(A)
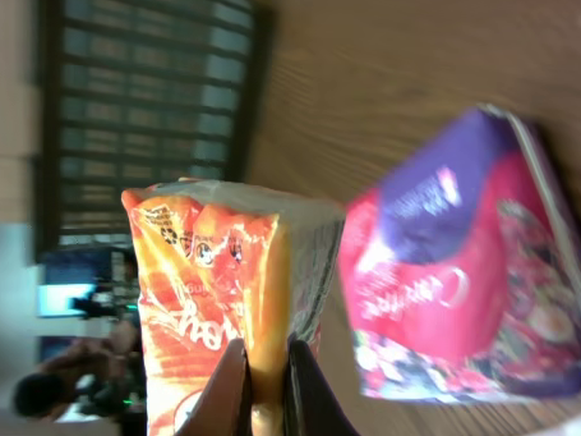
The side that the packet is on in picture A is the right.
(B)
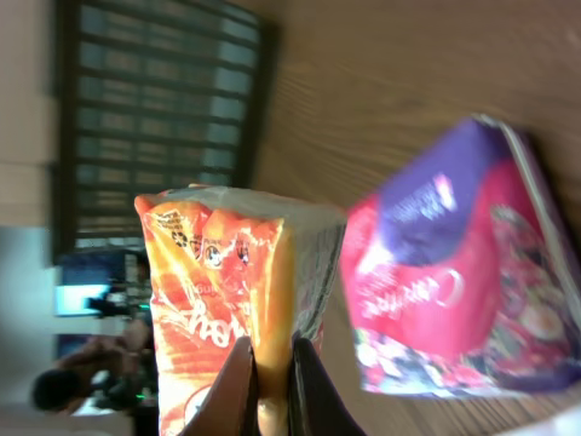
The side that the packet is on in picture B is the right.
